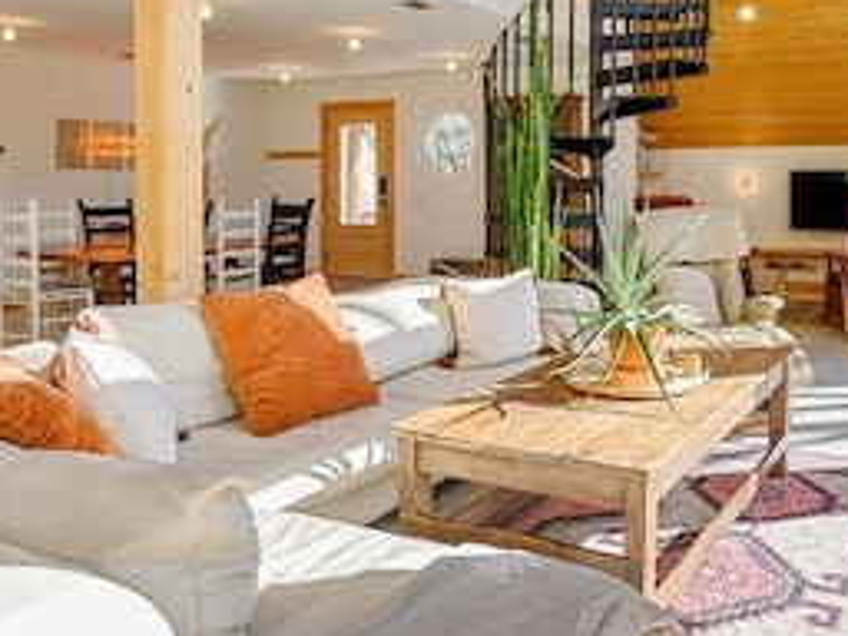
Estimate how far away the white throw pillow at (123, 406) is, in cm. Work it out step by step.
Opposite edges: (71, 332), (175, 463)
Physical size ≈ 38.5 cm
Size in the image = √((175 − 71)² + (463 − 332)²) = 167 px
Focal length ≈ 900 px
Depth = focal length × physical size ÷ size in the image = 900 × 38.5 ÷ 167 = 207.5 cm
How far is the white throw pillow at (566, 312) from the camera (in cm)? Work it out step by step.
Opposite edges: (560, 281), (560, 351)
Physical size ≈ 32.2 cm
Size in the image = 351 − 281 = 70 px
Depth = focal length × physical size ÷ size in the image = 900 × 32.2 ÷ 70 = 414.0 cm
